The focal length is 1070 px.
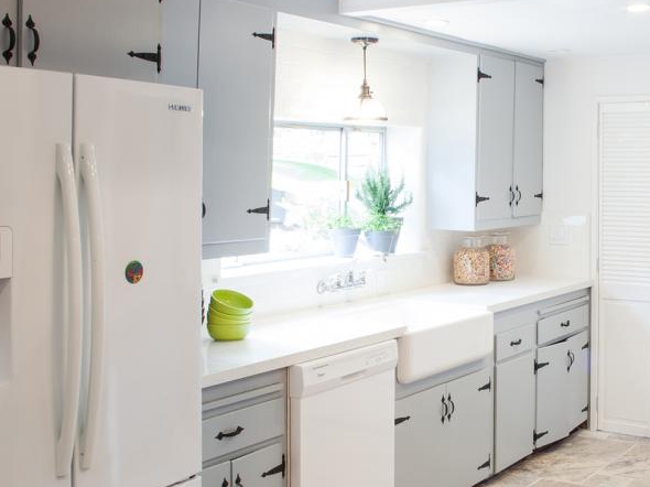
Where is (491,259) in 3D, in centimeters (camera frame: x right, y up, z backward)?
(97, -9, -616)

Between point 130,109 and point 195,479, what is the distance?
101cm

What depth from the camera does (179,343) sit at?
9.38ft

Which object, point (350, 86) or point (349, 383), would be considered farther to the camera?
point (350, 86)

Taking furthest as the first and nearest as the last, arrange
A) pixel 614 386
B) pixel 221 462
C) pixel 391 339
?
pixel 614 386 → pixel 391 339 → pixel 221 462

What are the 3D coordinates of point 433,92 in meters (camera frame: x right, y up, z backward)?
(0.59, 0.81, -5.82)

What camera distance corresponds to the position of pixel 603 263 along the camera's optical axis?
20.5 feet

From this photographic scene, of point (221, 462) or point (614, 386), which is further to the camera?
point (614, 386)

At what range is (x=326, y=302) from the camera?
507 cm

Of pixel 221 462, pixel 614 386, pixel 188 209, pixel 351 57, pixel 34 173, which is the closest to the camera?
pixel 34 173

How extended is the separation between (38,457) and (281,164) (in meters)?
2.69

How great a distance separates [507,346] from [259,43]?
6.86 ft

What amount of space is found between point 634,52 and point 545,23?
3.85 feet

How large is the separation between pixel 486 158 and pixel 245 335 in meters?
2.25

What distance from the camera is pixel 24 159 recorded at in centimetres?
244

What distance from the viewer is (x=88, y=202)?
256 centimetres

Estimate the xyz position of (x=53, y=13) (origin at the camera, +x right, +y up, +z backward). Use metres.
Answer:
(-0.70, 0.59, -2.96)

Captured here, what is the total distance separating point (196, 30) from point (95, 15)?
715 mm

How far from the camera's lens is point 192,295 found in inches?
115

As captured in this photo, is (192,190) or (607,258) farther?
(607,258)

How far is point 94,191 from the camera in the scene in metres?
2.56

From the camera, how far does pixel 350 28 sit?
474cm

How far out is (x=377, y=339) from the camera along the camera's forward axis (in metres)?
4.18
